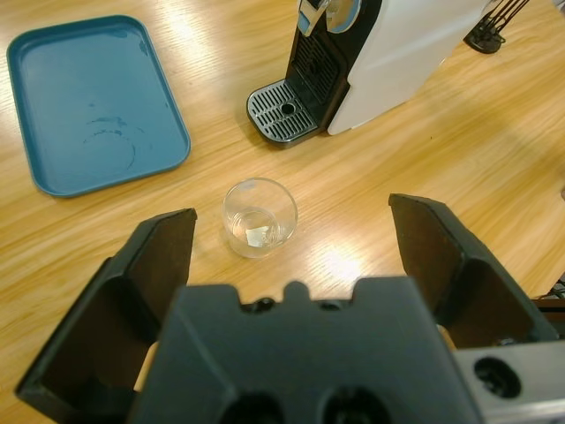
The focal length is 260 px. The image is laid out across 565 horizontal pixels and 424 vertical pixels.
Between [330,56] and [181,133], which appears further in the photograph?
[181,133]

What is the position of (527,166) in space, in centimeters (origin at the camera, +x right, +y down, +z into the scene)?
(42.6, -11.2, 46.0)

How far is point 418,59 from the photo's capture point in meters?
0.31

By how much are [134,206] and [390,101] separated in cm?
37.5

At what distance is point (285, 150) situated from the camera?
0.36 m

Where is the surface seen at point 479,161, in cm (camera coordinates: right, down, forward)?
(32.1, -11.4, 43.8)

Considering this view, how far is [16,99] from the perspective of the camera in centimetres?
29.1

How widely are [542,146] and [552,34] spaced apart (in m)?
0.39

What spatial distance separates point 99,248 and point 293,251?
0.22 meters

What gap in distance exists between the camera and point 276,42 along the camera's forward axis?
0.41 metres

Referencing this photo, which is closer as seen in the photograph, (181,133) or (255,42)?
(181,133)

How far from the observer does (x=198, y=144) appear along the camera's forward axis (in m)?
0.34

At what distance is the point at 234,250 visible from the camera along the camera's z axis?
314 millimetres

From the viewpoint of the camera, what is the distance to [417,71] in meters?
0.34

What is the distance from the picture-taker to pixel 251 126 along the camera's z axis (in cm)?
36.1

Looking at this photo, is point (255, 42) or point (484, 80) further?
point (484, 80)

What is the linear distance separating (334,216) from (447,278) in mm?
275
